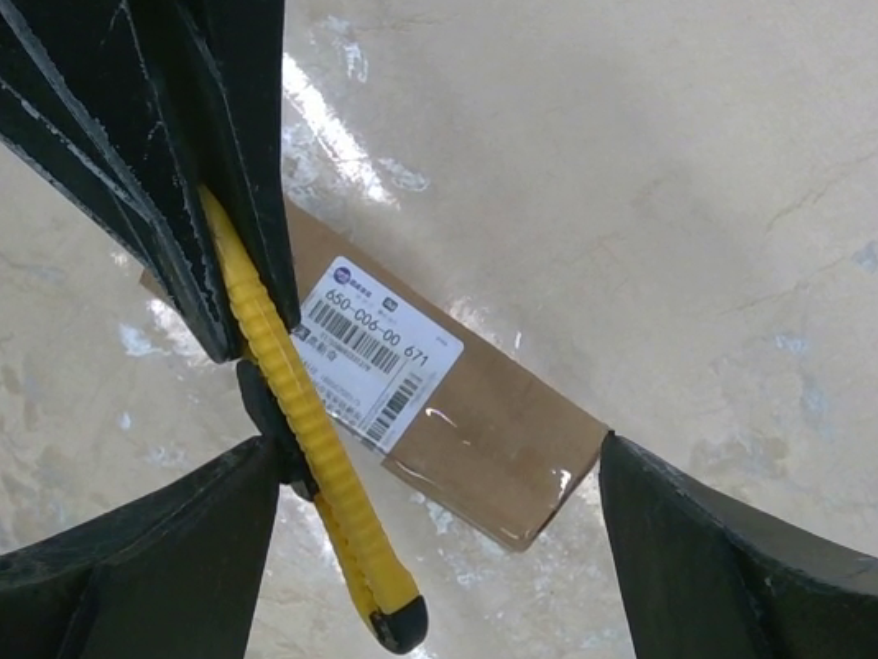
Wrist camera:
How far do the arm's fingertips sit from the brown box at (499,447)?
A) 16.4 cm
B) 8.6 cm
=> A
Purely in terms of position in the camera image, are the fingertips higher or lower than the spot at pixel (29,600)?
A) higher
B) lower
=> A
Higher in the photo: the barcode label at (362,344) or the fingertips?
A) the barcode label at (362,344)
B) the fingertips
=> A
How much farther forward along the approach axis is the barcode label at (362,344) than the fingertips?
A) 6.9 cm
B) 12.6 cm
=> B
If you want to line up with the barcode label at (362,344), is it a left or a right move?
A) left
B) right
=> A
